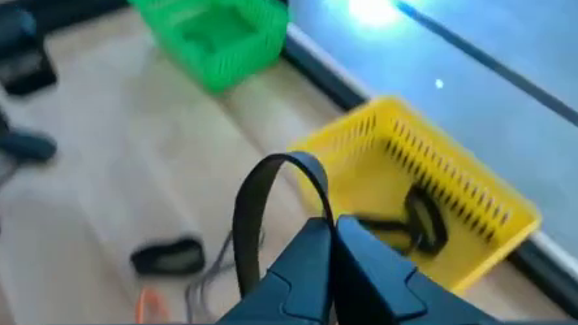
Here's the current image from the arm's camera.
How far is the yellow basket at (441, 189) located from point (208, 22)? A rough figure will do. Measured point to point, the yellow basket at (441, 189) and point (208, 22) are 13 in apart.
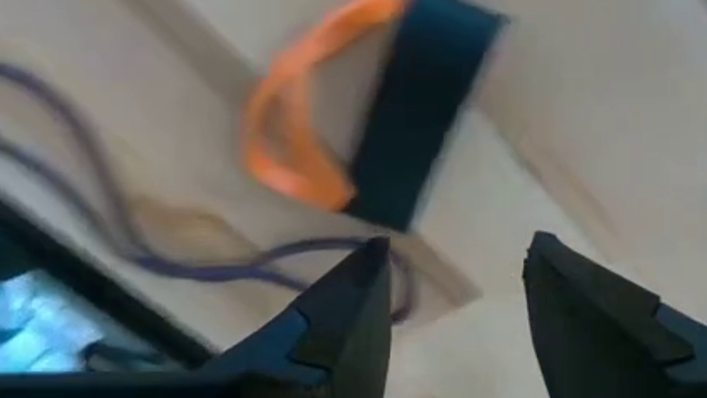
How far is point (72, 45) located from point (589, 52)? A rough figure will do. Measured point to point, point (72, 45) and point (589, 52) are 5 in apart.
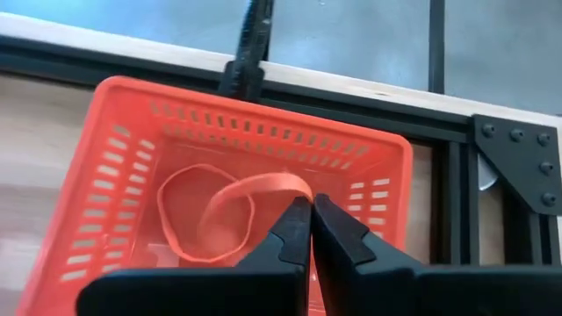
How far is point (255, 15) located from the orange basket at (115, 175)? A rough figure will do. Measured point to point, point (255, 15) and the orange basket at (115, 175) are 5 in apart.
